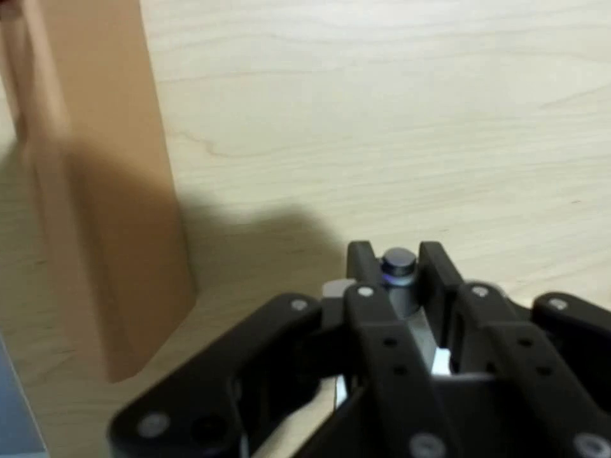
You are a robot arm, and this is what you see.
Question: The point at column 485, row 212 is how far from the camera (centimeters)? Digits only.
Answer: 26.3

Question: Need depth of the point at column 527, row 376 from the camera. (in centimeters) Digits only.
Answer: 8.8

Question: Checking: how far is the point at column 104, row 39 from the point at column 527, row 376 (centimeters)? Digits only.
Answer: 19.1

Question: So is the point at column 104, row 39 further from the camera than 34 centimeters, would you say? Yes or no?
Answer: No.

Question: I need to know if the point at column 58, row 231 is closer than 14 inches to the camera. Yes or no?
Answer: Yes.

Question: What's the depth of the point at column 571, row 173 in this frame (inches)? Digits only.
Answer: 10.2

